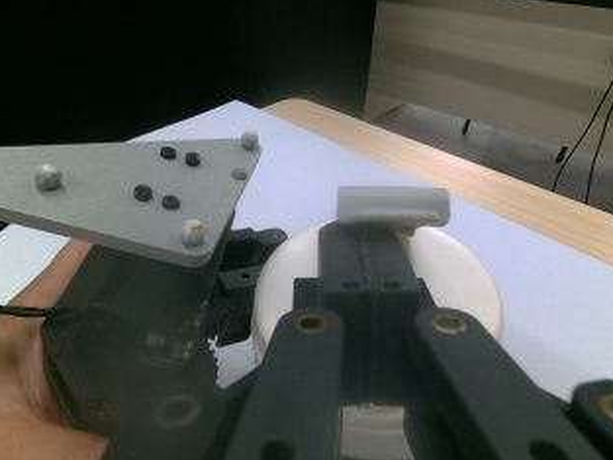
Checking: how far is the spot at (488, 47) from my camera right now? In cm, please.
129.8
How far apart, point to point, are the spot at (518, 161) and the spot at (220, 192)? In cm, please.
185.4
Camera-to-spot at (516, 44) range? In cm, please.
124.2
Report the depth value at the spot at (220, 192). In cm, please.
11.8
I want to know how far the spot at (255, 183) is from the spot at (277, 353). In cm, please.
34.8
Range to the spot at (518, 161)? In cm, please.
172.1
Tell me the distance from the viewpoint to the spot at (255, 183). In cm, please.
40.2
